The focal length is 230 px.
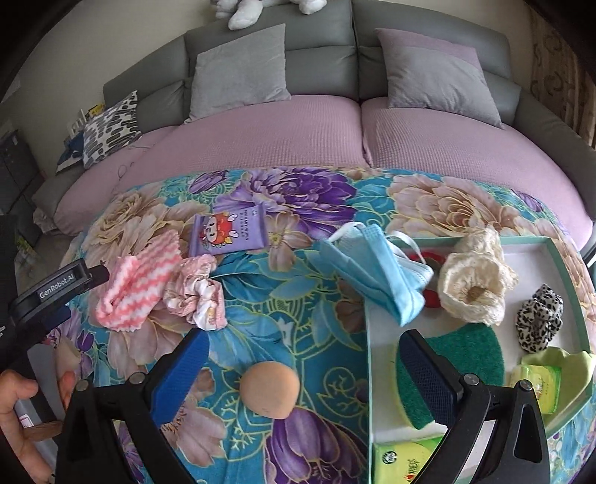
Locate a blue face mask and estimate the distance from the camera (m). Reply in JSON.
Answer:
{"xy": [376, 275], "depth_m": 0.154}

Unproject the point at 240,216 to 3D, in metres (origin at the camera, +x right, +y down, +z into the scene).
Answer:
(-0.074, -0.055, 0.265)

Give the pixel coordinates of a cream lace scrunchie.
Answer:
[476,279]

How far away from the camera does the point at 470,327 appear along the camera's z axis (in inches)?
5.71

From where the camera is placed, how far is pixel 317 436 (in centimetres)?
14.8

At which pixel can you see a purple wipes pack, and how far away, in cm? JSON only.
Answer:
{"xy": [229, 231], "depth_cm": 26.1}

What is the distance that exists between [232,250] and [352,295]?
5.69 inches

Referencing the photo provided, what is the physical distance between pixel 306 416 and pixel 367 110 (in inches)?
31.61

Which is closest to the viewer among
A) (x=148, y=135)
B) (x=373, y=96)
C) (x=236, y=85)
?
(x=236, y=85)

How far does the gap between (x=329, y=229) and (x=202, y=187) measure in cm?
24.5

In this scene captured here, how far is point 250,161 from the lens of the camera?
0.399 metres

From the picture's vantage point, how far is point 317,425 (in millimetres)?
153

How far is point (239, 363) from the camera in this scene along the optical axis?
190 millimetres

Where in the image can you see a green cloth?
(573, 361)

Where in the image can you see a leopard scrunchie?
(540, 317)

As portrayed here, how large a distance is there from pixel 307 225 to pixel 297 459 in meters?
0.248

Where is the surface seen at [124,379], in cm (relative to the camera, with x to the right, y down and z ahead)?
(-20.9, 13.7, 18.3)

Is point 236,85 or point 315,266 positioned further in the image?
point 236,85

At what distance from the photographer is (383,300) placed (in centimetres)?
15.3

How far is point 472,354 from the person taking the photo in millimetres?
132

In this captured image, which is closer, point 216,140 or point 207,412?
point 207,412

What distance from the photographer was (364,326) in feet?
0.643

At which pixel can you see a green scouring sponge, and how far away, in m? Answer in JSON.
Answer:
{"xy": [466, 357], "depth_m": 0.133}
